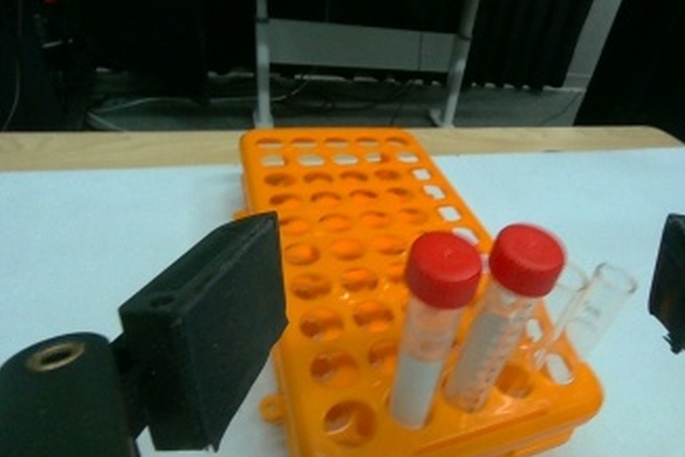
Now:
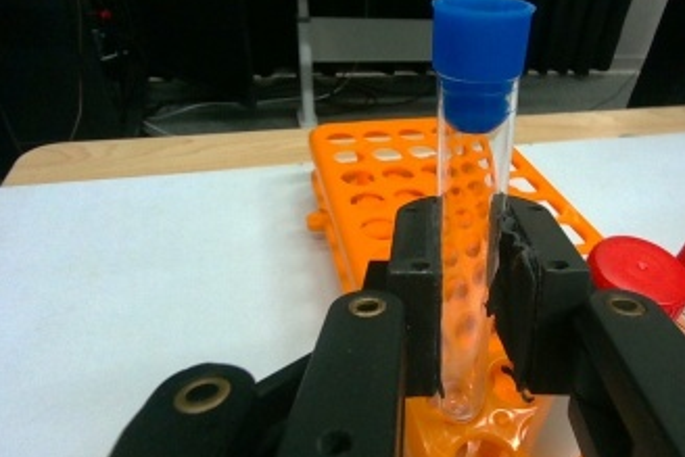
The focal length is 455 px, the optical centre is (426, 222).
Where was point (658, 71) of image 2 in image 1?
[602, 91]
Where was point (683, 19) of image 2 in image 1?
[625, 45]
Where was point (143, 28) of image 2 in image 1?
[91, 16]
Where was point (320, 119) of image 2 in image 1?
[276, 121]
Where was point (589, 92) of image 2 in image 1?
[542, 108]
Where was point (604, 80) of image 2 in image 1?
[557, 96]
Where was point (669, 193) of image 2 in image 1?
[576, 204]
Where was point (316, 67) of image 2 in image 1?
[274, 68]
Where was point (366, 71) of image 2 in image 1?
[326, 75]
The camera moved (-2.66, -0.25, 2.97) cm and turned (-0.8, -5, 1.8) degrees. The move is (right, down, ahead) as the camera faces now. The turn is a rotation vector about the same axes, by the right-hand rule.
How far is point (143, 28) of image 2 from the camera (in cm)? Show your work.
Same point in image 1: (91, 16)
Lens distortion: small
Without the rotation = (91, 16) rotated by (0.8, 5, -1.8) degrees = (141, 30)
Disparity in x = 141 - 143 = -2 px, too small to triangulate
Estimated depth ≈ 159.0 cm
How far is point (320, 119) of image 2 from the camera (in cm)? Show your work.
Same point in image 1: (276, 121)
Lens distortion: small
Without the rotation = (276, 121) rotated by (0.8, 5, -1.8) degrees = (315, 121)
Disparity in x = 315 - 320 = -5 px, too small to triangulate
Estimated depth ≈ 174.5 cm
